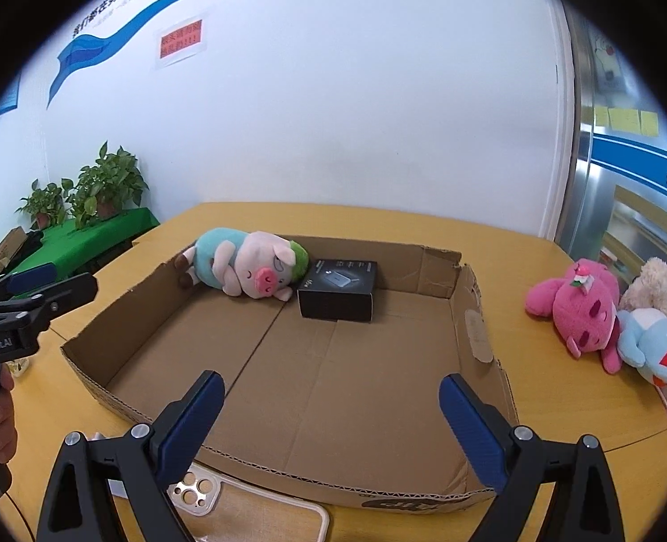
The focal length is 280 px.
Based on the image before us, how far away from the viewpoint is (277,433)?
8.74 inches

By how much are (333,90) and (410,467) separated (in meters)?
0.923

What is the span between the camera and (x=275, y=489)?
0.528ft

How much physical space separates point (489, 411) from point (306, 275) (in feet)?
1.101

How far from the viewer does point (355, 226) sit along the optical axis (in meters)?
0.725

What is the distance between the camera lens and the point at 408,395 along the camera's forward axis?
10.35 inches

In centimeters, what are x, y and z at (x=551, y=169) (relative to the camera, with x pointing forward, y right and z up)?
(66.6, 73.9, 36.5)

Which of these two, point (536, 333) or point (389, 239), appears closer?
point (536, 333)

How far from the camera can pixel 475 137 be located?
2.308ft

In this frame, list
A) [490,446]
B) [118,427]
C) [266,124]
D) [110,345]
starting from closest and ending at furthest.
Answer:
[490,446]
[118,427]
[110,345]
[266,124]

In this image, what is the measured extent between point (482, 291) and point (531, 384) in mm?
223

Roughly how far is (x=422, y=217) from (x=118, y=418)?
0.883 meters

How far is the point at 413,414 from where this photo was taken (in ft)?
0.792

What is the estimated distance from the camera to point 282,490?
15.5cm

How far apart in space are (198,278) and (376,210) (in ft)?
2.017

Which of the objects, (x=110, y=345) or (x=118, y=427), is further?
(x=110, y=345)

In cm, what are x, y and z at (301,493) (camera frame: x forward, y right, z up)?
(14.7, -2.3, -15.7)

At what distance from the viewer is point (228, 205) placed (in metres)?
0.931

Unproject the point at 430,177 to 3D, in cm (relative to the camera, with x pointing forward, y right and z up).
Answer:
(80.3, 30.9, 30.2)

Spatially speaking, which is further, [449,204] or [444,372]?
[449,204]

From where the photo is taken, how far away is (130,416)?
0.549 ft

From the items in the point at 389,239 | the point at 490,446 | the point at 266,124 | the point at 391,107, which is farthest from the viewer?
the point at 266,124

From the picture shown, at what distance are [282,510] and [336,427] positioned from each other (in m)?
0.098
